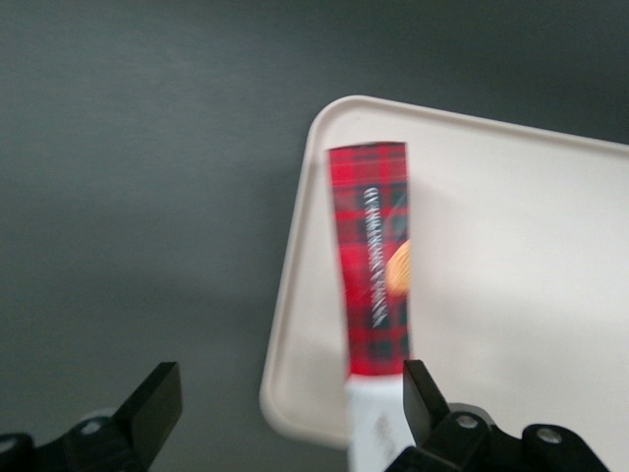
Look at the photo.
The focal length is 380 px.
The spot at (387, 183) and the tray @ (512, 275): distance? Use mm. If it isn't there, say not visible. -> 159 millimeters
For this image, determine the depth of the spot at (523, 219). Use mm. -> 286 millimeters
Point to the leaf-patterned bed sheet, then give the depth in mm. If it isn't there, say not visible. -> not visible
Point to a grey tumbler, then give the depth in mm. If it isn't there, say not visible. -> not visible
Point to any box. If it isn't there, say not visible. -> (372, 255)
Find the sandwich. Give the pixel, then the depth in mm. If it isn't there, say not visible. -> not visible
